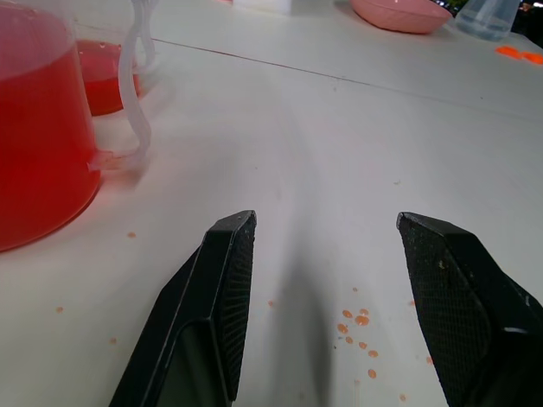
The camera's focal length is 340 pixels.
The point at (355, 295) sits 14.5 centimetres from the camera.
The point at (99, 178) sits 16.5 centimetres from the camera.
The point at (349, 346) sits 12.7 centimetres from the camera.
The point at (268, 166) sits 19.8 centimetres from the camera.
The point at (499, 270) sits 6.7 centimetres from the camera.
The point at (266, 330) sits 12.6 centimetres from the camera.
